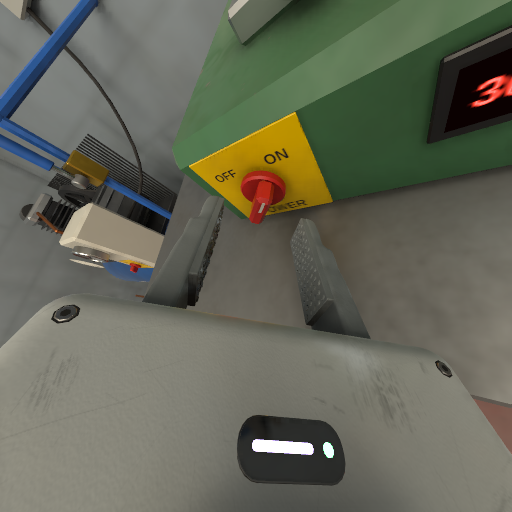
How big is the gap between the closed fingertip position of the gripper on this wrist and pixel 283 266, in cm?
6.5

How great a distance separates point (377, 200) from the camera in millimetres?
159

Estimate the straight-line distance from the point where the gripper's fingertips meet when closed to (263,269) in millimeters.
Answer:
72

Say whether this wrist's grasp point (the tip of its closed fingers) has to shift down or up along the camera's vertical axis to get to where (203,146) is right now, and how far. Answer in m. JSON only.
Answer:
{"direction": "up", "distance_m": 0.050}

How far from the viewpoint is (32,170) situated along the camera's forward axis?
1.277m

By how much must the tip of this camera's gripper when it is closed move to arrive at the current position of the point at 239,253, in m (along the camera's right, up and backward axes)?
(-0.023, -0.027, -0.083)

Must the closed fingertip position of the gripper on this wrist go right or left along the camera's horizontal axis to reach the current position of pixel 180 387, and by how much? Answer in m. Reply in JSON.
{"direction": "left", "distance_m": 0.017}

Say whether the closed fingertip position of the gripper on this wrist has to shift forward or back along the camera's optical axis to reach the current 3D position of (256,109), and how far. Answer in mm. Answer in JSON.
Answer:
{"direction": "back", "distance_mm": 31}

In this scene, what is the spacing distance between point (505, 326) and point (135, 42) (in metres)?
0.932

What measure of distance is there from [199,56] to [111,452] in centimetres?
82.8

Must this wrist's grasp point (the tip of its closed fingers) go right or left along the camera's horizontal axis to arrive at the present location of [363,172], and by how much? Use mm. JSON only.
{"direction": "right", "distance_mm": 73}

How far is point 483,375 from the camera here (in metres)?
0.099

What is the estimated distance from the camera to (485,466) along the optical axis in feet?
0.125

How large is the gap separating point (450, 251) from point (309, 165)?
0.352 ft

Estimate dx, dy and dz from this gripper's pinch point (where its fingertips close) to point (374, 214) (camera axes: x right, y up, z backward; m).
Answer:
(0.094, 0.004, -0.014)

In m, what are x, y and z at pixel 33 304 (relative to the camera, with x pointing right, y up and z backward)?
(-1.504, -0.328, -1.288)

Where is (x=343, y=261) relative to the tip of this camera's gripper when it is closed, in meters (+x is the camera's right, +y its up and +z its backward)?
(0.069, -0.035, -0.014)

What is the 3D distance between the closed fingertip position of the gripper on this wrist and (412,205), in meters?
0.115

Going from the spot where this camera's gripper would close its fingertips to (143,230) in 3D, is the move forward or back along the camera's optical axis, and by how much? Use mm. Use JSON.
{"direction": "forward", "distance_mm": 500}

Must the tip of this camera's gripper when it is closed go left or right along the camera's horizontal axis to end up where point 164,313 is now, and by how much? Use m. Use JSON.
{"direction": "left", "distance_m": 0.025}
